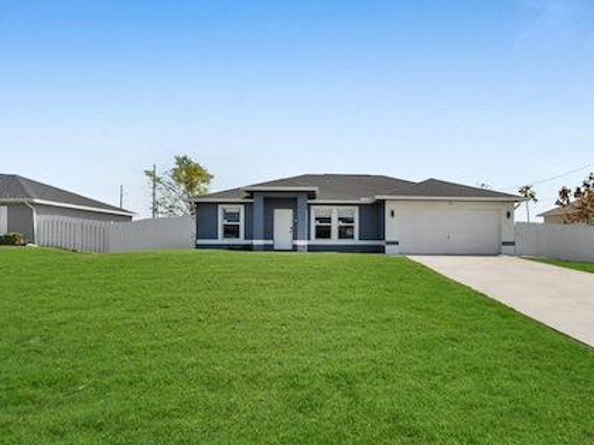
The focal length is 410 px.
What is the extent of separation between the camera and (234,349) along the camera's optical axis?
18.8 ft

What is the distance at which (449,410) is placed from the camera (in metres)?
3.82

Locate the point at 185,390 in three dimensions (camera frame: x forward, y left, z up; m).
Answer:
(4.56, 1.17, -1.83)

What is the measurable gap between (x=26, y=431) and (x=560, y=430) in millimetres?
4832

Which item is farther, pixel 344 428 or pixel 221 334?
pixel 221 334

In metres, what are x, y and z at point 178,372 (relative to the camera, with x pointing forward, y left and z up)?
(5.06, 1.38, -1.80)

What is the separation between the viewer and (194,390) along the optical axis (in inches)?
179

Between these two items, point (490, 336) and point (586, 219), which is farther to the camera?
point (586, 219)

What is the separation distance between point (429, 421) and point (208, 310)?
4.83m

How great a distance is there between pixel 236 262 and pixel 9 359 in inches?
273

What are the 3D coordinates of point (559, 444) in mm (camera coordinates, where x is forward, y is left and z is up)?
(3176, -2215, -1879)

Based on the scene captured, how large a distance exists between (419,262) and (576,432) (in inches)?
465

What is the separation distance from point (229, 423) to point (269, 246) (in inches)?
678

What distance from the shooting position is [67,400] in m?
4.56

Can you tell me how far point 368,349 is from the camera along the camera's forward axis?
5.53m

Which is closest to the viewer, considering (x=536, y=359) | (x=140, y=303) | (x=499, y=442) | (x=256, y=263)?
(x=499, y=442)

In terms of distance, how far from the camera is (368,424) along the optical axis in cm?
365

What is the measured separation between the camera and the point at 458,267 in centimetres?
1401

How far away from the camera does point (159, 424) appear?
12.8 feet

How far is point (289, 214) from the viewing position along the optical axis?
69.4ft

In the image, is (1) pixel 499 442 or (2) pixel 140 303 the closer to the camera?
(1) pixel 499 442

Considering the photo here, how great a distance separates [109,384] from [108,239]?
1909 centimetres

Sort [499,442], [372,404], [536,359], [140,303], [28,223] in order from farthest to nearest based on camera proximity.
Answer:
1. [28,223]
2. [140,303]
3. [536,359]
4. [372,404]
5. [499,442]
